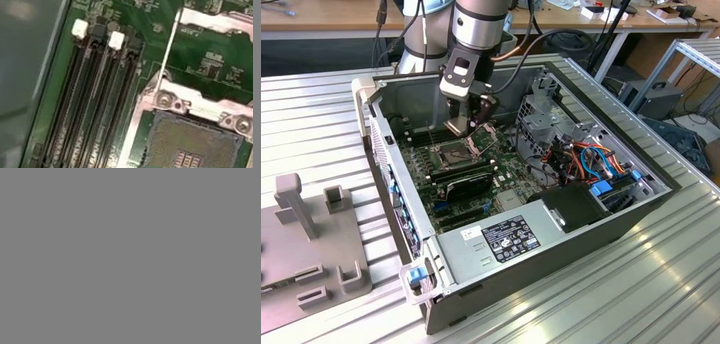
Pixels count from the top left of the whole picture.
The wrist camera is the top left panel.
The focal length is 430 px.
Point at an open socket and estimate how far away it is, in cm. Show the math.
Location: (192, 144)
Endpoints: (147, 138), (238, 156)
Size in the image = sqrt((238 - 147)^2 + (156 - 138)^2) = 93 px
Actual size ≈ 5.3 cm
Distance = focal length * actual size / size in the image = 430 * 5.3 / 93 = 24.5 cm
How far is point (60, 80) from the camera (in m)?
0.247
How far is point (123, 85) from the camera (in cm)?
24.3
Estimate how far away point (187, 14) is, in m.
0.244
